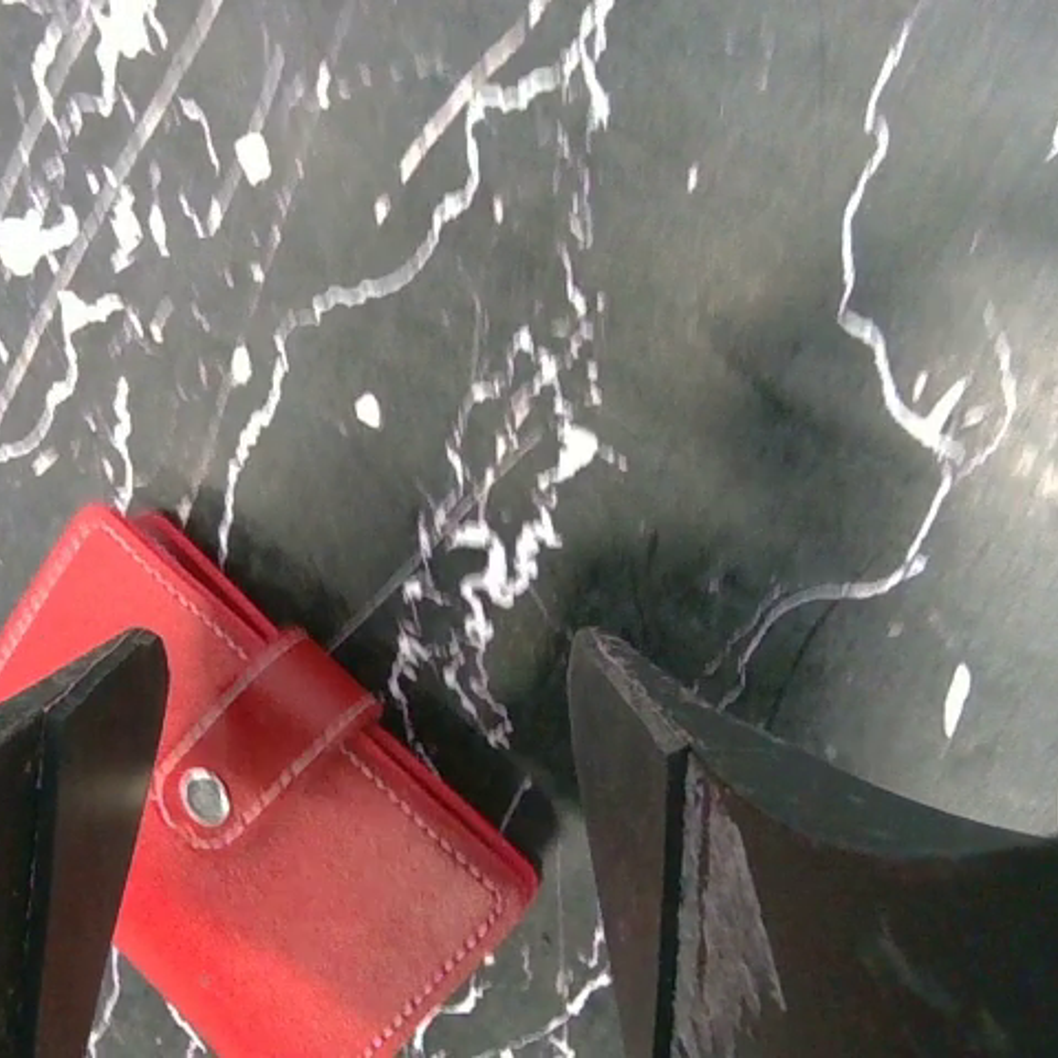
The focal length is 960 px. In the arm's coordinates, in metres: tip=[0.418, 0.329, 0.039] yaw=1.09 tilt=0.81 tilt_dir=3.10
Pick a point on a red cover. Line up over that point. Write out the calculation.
Red cover: at (322, 909)
Where the gripper would land: (419, 619)
Error right in the picture ~ -0.009 m
Error up in the picture ~ -0.047 m
Picture right, in the arm's axes = (cos(yaw), sin(yaw)) = (cos(1.09), sin(1.09)) = (0.462, 0.887)
Picture up, in the arm's axes = (-sin(yaw), cos(yaw)) = (-0.887, 0.462)
Move = error right * picture right + error up * picture up = -0.009 * (0.462, 0.887) + (-0.047) * (-0.887, 0.462) = (0.038, -0.030) m
Target = tip + move = (0.418, 0.329) + (0.038, -0.030) = (0.456, 0.299) m
Length of the move = sqrt(0.038**2 + (-0.030)**2) = 0.048 m
Lined up to begin with (within 0.02 m)? 0.048 >= 0.02, so no
